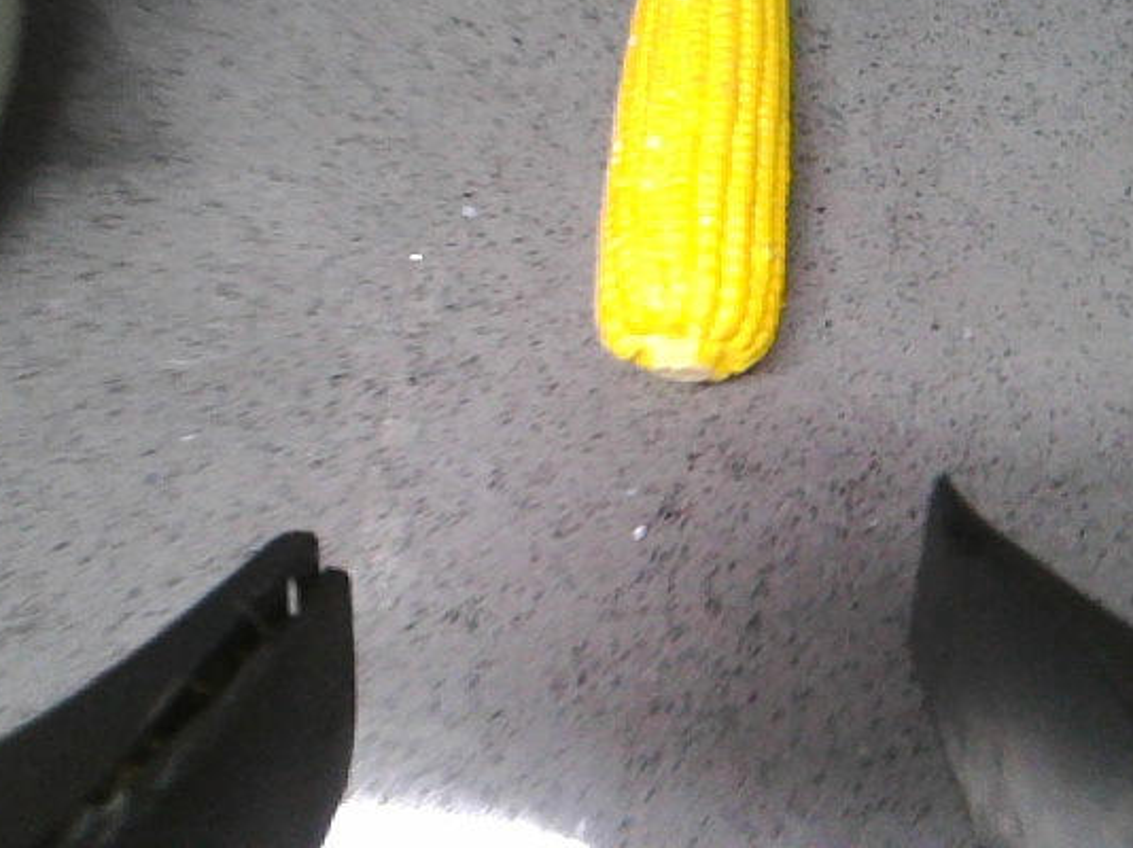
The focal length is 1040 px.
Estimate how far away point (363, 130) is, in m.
0.337
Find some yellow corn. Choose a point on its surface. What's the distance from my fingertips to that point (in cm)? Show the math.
Where the fingertips would meet: pixel (632, 601), depth: about 11.7 cm
Yellow corn: pixel (694, 191), depth: about 27.7 cm
Forward = object depth - fingertip depth = 27.7 - 11.7 = 16.0 cm
Right of the fingertips: about 2.1 cm
Down from the fingertips: about -6.4 cm
Total distance = sqrt(forward^2 + right^2 + down^2) = sqrt(16.0^2 + 2.1^2 + (-6.4)^2) = 17.4 cm
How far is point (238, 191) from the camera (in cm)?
33.1
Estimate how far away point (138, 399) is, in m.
0.307
